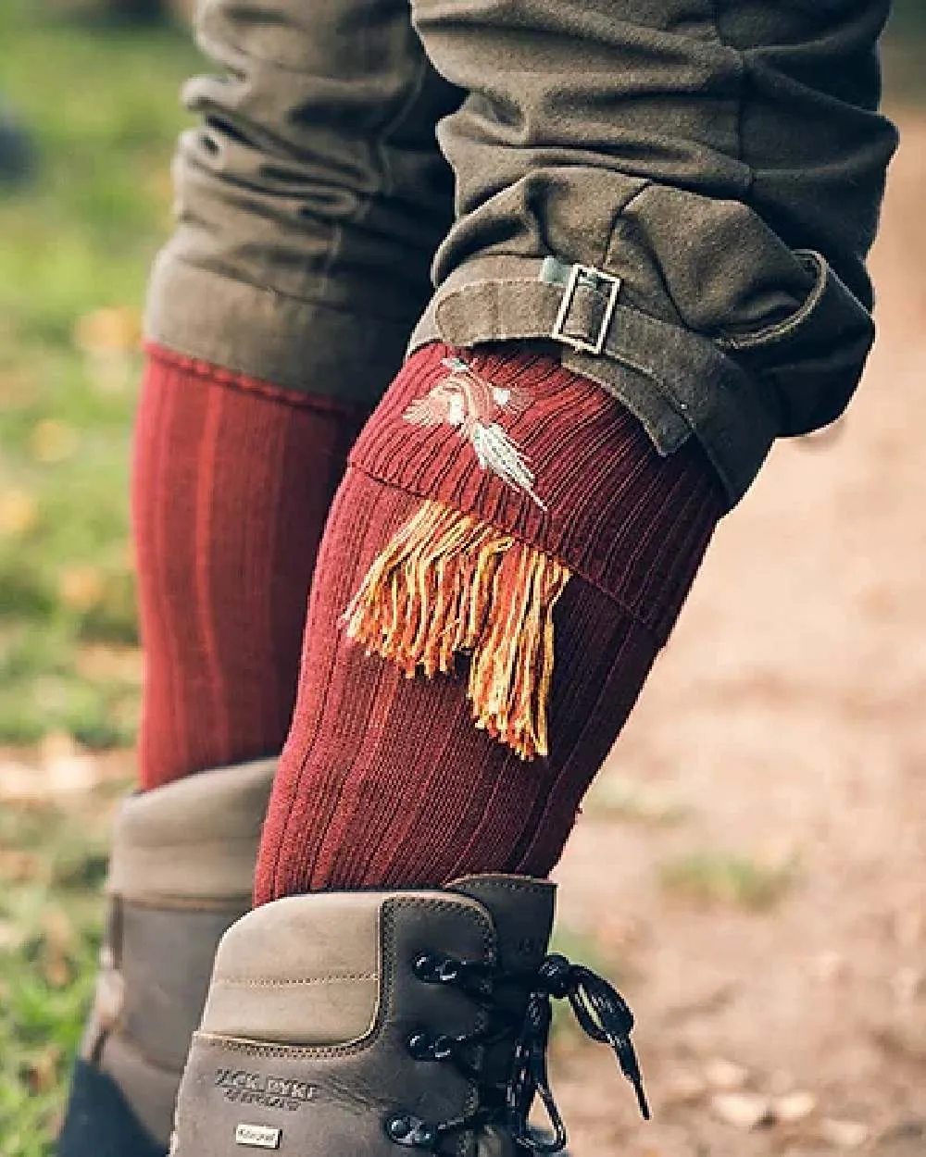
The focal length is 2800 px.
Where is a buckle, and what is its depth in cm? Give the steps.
Pixel: (569, 300)
Edges: (578, 350), (595, 268)
Span in pixels = √((595 − 578)² + (350 − 268)²) = 84 px
Real span ≈ 3.2 cm
Distance = focal length × real span ÷ span in pixels = 2800 × 3.2 ÷ 84 = 106.7 cm
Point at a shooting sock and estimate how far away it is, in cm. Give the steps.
Pixel: (478, 623)
Edges: (357, 887), (589, 382)
Span in pixels = √((589 − 357)² + (887 − 382)²) = 556 px
Real span ≈ 22.2 cm
Distance = focal length × real span ÷ span in pixels = 2800 × 22.2 ÷ 556 = 111.8 cm
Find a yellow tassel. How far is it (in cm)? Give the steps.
Pixel: (467, 615)
Edges: (397, 532), (547, 752)
Span in pixels = √((547 − 397)² + (752 − 532)²) = 266 px
Real span ≈ 10.4 cm
Distance = focal length × real span ÷ span in pixels = 2800 × 10.4 ÷ 266 = 109.5 cm
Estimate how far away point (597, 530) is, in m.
1.107
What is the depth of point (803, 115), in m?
1.118
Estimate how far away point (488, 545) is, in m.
1.095
